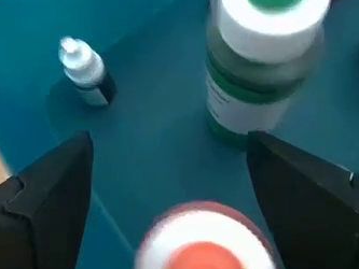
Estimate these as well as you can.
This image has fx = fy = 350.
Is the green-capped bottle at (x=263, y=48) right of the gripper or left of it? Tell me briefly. My answer: right.
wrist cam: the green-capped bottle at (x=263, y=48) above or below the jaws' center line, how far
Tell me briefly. Roughly 0.032 m up.
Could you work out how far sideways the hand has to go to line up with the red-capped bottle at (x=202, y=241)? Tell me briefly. About 0.002 m right, I think.
